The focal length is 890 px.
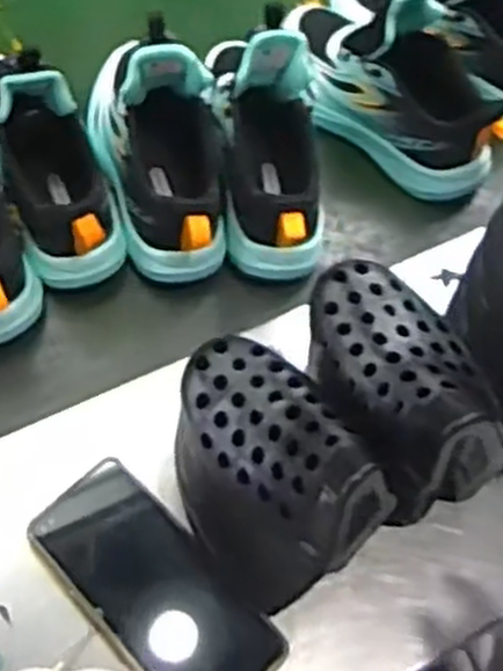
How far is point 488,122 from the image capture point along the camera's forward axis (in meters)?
0.68

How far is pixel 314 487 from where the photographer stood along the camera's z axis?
45.6 centimetres

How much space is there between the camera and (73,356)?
0.65 m

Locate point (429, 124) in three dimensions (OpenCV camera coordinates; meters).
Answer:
(0.138, -0.166, 0.694)

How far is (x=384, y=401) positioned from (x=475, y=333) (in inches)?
5.64

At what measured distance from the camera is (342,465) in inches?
17.78

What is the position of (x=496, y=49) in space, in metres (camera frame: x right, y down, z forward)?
(0.199, -0.235, 0.725)

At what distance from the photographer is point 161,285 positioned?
680 mm

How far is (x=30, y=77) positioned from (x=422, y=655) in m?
0.44

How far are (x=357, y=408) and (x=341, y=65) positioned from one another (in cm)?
35.2

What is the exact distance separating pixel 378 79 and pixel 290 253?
0.517 ft

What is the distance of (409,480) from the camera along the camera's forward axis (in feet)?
1.57

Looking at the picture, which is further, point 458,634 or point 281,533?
point 458,634

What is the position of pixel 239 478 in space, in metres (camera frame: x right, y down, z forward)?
(-0.008, 0.073, 0.486)

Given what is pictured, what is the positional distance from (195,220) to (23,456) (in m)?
0.27

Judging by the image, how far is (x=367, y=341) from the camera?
0.49m

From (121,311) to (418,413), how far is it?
288mm

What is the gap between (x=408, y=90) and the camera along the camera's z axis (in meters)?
0.69

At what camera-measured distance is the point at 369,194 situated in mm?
765
